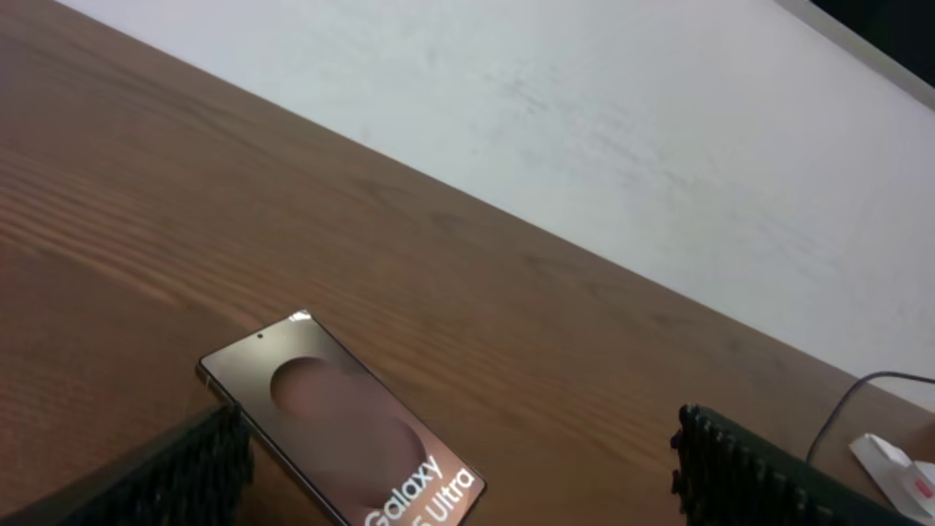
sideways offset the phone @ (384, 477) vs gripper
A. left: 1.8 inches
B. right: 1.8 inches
A.
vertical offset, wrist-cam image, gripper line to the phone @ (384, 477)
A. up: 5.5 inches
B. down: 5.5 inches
B.
